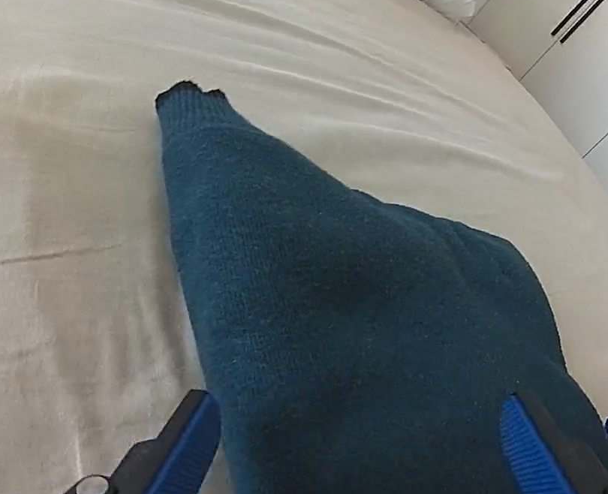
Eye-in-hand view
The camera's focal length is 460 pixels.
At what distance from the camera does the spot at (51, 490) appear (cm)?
I'd say 11.1 cm.

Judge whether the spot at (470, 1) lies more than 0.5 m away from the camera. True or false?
true

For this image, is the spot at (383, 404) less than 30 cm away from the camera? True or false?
true

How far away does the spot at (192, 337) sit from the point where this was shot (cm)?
It's about 17.6 cm away.

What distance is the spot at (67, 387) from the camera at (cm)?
Its depth is about 13.7 cm.

